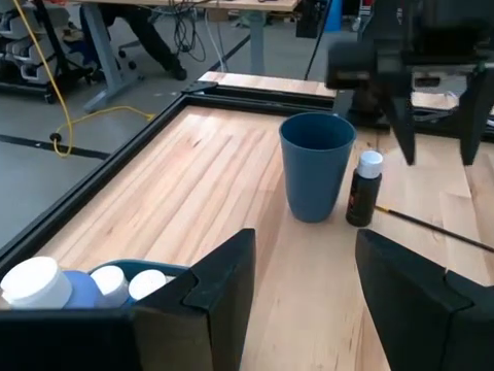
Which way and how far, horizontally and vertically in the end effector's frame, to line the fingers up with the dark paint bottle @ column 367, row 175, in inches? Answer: Move 3.6 in right and 2.4 in down.
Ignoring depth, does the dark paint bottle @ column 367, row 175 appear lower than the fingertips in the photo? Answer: No.
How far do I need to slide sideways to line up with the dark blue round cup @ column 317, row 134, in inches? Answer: It's 1.5 in right.
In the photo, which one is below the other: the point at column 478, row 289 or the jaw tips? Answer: In the photo, the point at column 478, row 289 is below the jaw tips.
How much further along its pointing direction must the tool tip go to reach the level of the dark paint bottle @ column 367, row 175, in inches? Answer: 10.5 in ahead.
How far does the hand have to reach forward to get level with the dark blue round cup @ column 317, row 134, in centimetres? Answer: Something like 31.7 cm.
